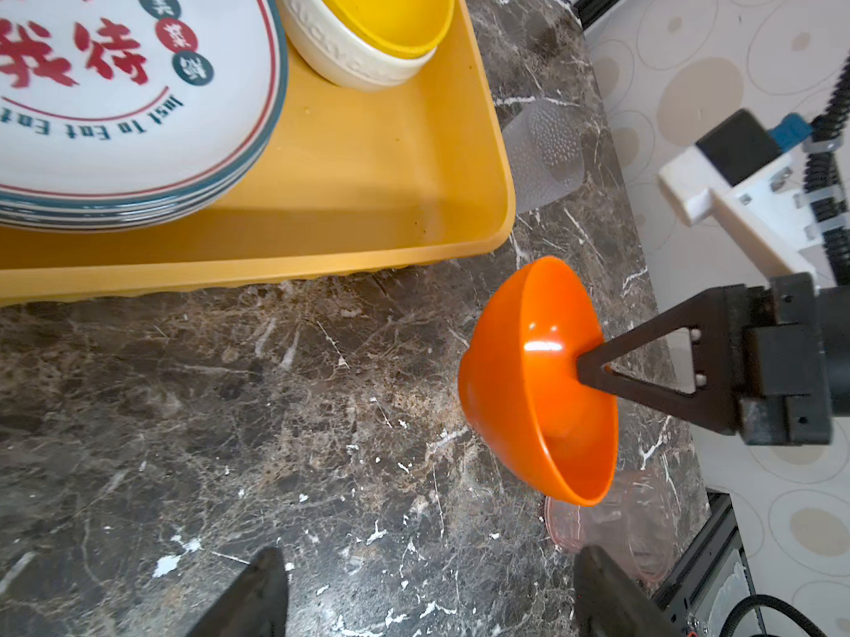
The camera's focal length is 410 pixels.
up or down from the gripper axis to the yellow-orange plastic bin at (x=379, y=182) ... up
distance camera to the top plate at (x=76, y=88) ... 17.9cm
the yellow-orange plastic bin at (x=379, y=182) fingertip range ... 27.0cm
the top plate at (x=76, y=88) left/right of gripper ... left
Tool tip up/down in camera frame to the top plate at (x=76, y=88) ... up
